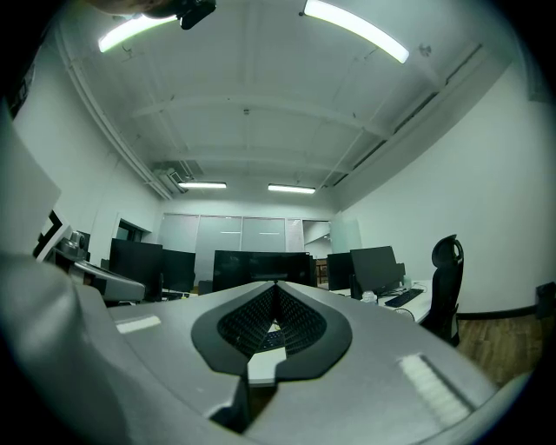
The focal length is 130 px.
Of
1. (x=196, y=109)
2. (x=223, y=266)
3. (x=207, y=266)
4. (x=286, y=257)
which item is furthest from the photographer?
(x=207, y=266)

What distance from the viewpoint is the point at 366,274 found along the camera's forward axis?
0.89 m

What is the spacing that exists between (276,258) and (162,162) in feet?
12.82

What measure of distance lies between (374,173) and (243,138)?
303.4 cm

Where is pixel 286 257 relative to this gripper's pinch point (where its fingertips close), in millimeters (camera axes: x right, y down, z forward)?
(50, 200, 703)

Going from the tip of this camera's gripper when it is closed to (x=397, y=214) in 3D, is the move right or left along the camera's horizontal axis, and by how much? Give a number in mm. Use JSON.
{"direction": "right", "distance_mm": 2212}

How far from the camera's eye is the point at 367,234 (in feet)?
8.90

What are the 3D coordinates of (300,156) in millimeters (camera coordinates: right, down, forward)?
(509, -1508, 3043)

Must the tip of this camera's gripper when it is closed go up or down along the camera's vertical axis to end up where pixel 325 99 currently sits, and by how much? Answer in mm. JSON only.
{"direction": "up", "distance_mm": 2021}

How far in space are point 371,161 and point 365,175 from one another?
37.9cm

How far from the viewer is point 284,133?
241.3cm

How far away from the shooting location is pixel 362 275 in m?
0.87

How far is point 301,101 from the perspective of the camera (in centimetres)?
169.0

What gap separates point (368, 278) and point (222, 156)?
3.27 metres

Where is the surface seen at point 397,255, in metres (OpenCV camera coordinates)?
(2.169, 0.702, 1.878)

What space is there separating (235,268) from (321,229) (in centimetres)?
337.9

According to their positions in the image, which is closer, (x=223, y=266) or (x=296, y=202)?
(x=223, y=266)

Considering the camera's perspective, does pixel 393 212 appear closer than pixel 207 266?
Yes

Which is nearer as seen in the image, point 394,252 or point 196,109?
point 196,109

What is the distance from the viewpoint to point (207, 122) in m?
1.99

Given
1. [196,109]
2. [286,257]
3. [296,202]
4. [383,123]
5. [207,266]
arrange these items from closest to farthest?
[286,257]
[196,109]
[383,123]
[207,266]
[296,202]

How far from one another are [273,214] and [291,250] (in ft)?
3.59

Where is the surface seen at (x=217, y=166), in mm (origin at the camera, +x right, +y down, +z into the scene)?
(-1671, -1389, 3210)

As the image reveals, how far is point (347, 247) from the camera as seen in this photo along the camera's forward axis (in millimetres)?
2875

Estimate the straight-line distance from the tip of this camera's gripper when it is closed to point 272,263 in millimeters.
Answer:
714

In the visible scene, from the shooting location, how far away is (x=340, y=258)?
124.4cm

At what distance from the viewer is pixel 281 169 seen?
350.2 centimetres
